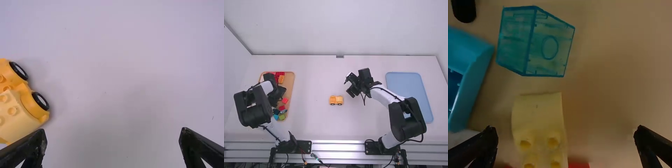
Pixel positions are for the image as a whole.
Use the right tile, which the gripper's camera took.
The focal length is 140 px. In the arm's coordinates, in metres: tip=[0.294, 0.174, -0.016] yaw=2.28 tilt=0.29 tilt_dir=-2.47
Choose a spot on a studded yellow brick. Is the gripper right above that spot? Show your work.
Studded yellow brick: pixel (538, 117)
Where the gripper would land: (563, 134)
Offset right in the image ≈ -0.017 m
Offset up in the image ≈ 0.013 m
Image right, in the arm's axes = (cos(yaw), sin(yaw)) = (cos(2.28), sin(2.28)) = (-0.651, 0.759)
Image up, in the arm's axes = (-sin(yaw), cos(yaw)) = (-0.759, -0.651)
Move = offset right · image right + offset up · image up = -0.017 · (-0.651, 0.759) + 0.013 · (-0.759, -0.651) = (0.001, -0.021) m
Target = tip + move = (0.294, 0.174) + (0.001, -0.021) = (0.295, 0.153) m
Length of the move = √(0.001² + (-0.021)²) = 0.021 m
Lined up (within 0.02 m)? 0.021 ≥ 0.02, so no
